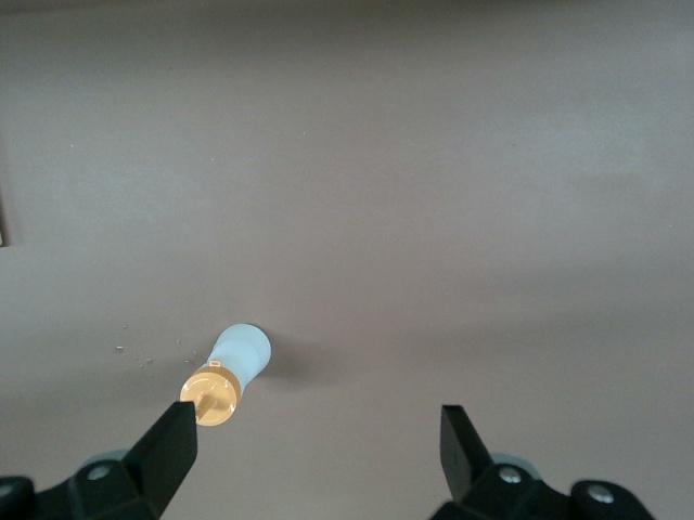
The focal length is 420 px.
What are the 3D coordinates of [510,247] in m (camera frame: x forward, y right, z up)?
(0.538, 0.206, 0.018)

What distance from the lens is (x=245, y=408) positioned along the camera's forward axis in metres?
0.556

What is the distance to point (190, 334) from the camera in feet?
1.784

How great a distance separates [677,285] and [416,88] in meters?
0.427

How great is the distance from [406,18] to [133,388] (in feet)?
1.917

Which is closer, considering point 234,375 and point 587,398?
point 234,375

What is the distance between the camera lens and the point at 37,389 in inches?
21.61

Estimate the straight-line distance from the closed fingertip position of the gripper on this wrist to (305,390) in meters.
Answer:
0.409

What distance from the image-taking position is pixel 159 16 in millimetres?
502

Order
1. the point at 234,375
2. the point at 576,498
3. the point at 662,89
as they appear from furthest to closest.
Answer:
the point at 662,89, the point at 234,375, the point at 576,498

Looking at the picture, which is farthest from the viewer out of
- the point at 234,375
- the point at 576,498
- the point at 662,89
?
the point at 662,89

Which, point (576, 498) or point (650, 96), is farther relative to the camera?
point (650, 96)

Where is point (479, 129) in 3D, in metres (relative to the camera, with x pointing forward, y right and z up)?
(0.521, 0.162, 0.165)

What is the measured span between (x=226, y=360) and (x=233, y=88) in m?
0.325

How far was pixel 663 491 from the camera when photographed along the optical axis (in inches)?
22.80

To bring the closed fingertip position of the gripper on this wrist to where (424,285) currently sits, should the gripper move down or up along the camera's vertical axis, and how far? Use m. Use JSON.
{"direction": "up", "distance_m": 0.029}

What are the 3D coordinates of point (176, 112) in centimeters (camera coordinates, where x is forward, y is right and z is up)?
(51.4, -21.4, 18.5)

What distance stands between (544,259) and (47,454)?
0.709m

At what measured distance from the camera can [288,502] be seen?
572mm

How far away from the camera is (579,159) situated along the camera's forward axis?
1.730ft

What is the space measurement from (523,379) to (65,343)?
60.5cm

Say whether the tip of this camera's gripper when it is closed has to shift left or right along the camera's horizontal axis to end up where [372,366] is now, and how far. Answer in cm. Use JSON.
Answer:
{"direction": "right", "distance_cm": 4.1}

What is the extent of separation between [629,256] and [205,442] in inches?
24.10

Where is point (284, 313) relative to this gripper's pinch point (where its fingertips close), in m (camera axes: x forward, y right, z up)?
(0.379, -0.073, -0.007)

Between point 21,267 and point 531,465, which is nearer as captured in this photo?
point 21,267

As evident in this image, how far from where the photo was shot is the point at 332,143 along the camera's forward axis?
52.0 cm

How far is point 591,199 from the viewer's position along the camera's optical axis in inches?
20.99
